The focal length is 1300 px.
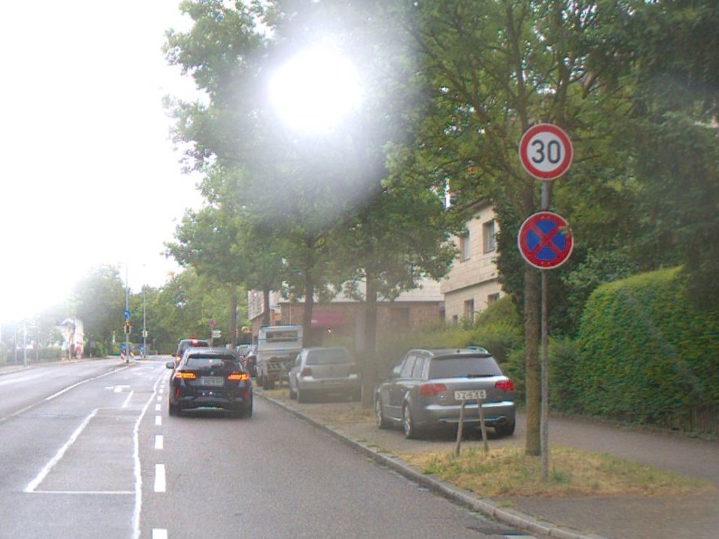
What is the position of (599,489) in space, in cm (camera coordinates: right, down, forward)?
(248, 218, 1380)

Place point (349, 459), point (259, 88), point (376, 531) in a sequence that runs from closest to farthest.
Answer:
1. point (376, 531)
2. point (349, 459)
3. point (259, 88)

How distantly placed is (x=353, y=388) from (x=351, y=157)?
940 cm

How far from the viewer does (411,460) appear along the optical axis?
1753cm

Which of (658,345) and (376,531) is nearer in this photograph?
(376,531)

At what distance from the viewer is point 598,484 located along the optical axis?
13996mm

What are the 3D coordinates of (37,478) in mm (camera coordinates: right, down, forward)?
(-3740, 2315, 14774)

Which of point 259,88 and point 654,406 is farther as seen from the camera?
point 259,88

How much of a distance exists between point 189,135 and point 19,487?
49.3ft

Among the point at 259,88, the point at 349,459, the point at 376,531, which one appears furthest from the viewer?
the point at 259,88

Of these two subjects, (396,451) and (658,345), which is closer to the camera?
(396,451)

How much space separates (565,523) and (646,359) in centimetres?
1043

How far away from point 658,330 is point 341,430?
5802mm

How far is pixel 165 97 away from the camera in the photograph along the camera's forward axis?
94.6 ft

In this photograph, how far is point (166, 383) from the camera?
27835 mm

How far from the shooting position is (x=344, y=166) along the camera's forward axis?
2756 centimetres

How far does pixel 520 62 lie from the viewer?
1642 centimetres

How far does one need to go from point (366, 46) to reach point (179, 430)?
904 cm

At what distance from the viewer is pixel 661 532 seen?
11092 mm

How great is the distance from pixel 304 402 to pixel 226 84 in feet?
30.8

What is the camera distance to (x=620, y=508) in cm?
1240

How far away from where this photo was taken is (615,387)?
23242 millimetres

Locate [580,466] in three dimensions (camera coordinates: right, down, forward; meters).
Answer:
(2.53, 2.17, 15.32)
